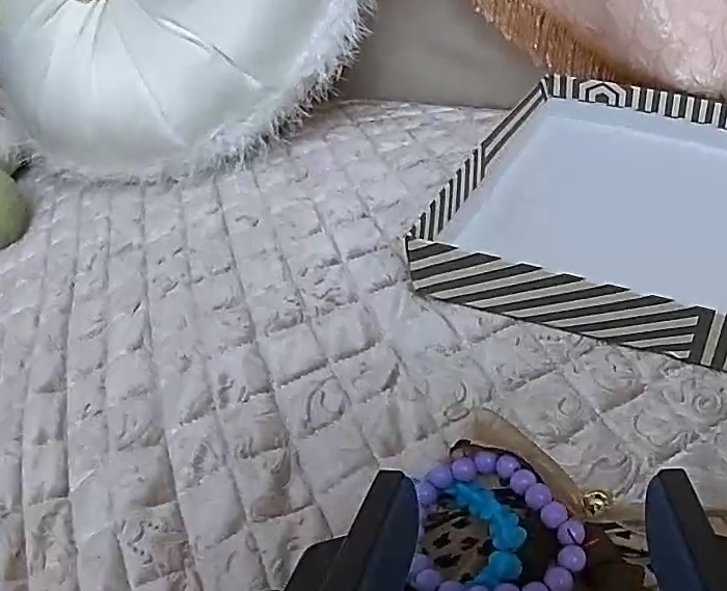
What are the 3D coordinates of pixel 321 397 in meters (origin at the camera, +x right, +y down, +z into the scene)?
(-0.021, 0.048, 0.303)

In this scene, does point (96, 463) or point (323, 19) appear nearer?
point (96, 463)

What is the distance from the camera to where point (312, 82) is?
0.454m

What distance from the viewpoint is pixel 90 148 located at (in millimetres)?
486

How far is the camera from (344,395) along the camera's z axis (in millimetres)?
302

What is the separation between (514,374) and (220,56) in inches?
12.32

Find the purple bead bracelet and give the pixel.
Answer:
(503,530)

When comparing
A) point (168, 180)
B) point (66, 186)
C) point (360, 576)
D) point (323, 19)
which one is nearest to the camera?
point (360, 576)

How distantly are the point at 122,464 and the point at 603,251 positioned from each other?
280 mm

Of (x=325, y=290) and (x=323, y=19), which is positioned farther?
(x=323, y=19)

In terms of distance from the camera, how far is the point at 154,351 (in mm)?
348

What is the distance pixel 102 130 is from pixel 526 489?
0.423 metres

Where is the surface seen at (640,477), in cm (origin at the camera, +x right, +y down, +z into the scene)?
(11.1, 7.5, 23.6)

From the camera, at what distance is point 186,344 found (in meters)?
0.347

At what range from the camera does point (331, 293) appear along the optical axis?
36.0 centimetres

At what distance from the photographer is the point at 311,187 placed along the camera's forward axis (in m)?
0.452

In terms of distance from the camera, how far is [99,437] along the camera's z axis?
0.305 meters

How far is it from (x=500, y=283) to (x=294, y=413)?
116mm
